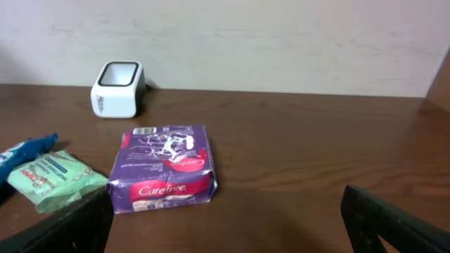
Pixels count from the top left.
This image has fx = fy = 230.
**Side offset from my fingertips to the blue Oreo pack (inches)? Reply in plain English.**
Best guess: 11.1 inches to the left.

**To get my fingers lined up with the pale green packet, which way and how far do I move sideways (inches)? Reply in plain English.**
Should be 8.4 inches to the left.

